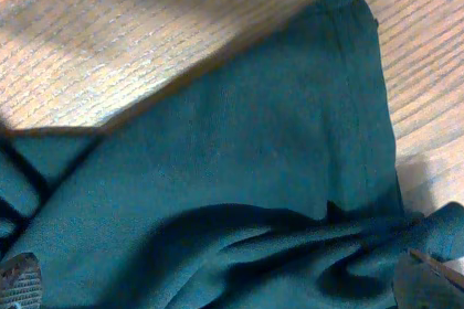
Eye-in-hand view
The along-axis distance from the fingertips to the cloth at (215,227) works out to 7.9 cm.
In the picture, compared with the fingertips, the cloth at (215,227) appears higher.
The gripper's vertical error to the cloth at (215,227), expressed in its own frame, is 4.2 cm down.
